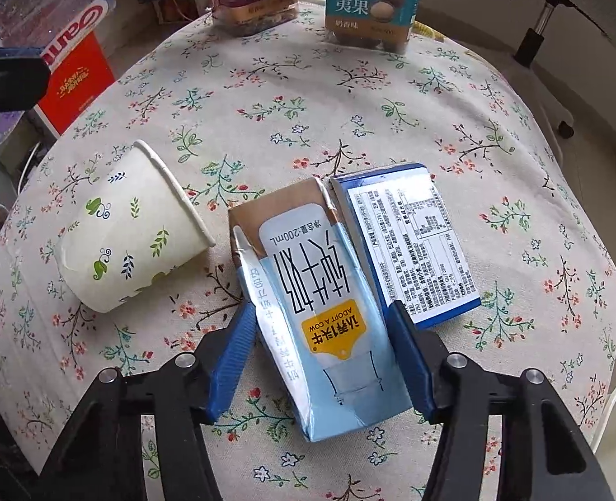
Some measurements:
From where this photo was taken, how far away is the milk carton seen at (319, 309)? Roughly is fine.
12 centimetres.
the camera and pixel (290, 82) more than 9 centimetres apart? Answer yes or no.
Yes.
Depth of pixel (185, 168) from the viewer? Roughly is fine.
18 centimetres.
Which is closest to the camera between pixel (210, 243) and pixel (372, 7)?
Pixel (210, 243).
Relative to the camera, is pixel (144, 257) nearer than the table seen at (278, 92)? Answer yes or no.
Yes.
